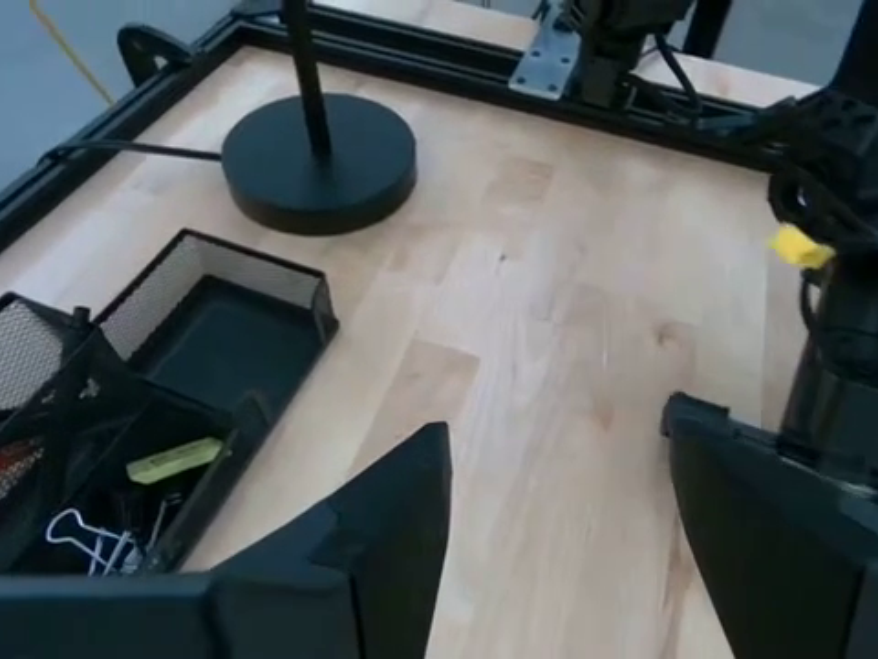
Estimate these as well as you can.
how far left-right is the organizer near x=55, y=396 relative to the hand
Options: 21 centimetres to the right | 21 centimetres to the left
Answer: 21 centimetres to the left
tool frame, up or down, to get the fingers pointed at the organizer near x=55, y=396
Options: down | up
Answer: down
